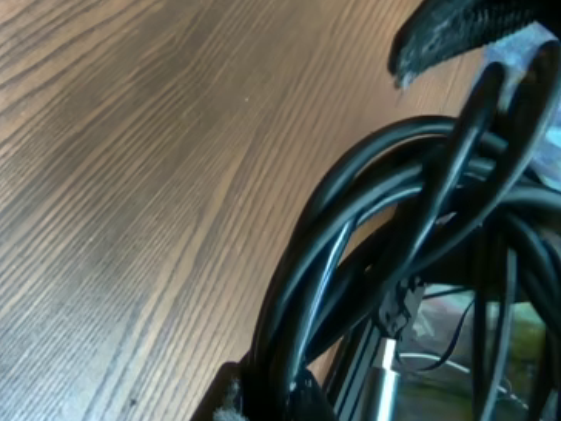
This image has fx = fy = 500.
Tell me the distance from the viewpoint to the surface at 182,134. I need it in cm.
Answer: 32.0
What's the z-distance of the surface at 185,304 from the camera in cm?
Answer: 32.0
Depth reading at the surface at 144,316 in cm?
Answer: 29.6
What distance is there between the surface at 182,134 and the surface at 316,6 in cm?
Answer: 19.9
